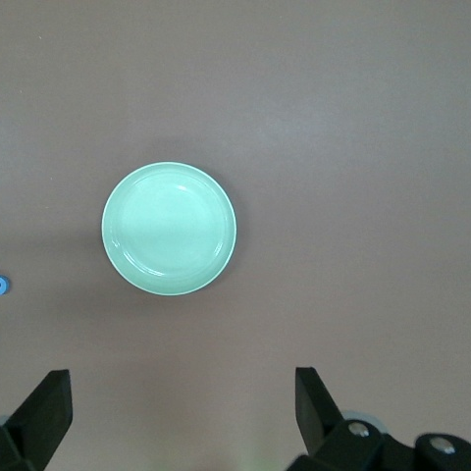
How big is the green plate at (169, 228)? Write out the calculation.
True size ≈ 19.9 cm
Edge pixels: (101, 229), (236, 229)
Apparent size = 236 − 101 = 135 px
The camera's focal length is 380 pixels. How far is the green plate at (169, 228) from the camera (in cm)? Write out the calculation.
Depth = focal length × true size / apparent size = 380 × 19.9 / 135 = 56.0 cm
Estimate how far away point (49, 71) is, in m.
0.550
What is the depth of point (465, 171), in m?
0.561
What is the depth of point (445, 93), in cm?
54.4
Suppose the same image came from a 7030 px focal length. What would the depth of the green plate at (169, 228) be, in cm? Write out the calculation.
Depth = focal length × true size / apparent size = 7030 × 19.9 / 135 = 1036.3 cm
